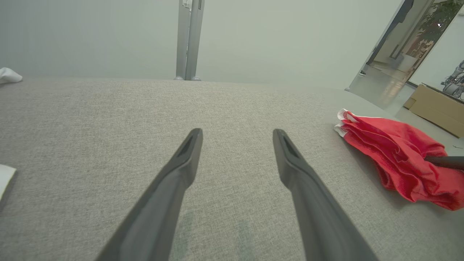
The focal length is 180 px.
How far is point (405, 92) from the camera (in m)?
2.63
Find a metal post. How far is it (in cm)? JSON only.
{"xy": [188, 40], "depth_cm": 59.8}
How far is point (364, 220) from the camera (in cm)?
18.3
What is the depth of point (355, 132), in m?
0.27
